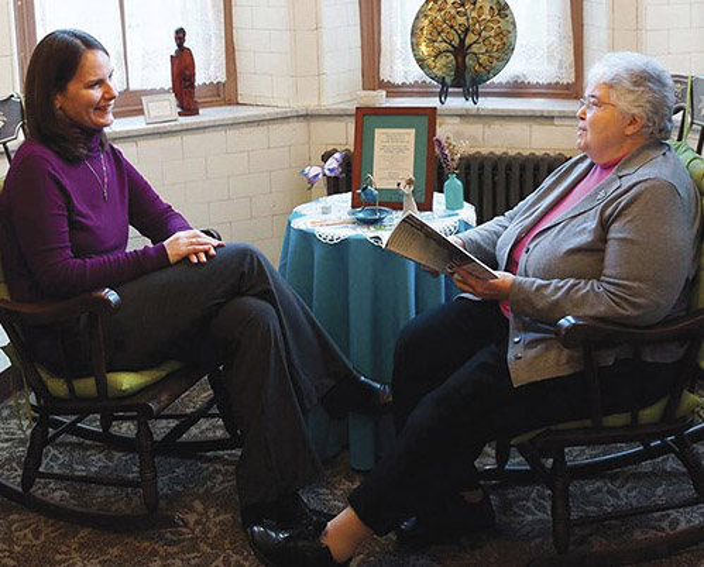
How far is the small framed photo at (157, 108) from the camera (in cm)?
448.8
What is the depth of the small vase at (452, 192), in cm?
347.5
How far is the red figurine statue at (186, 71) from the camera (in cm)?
462.1
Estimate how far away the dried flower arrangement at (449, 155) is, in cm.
349.0
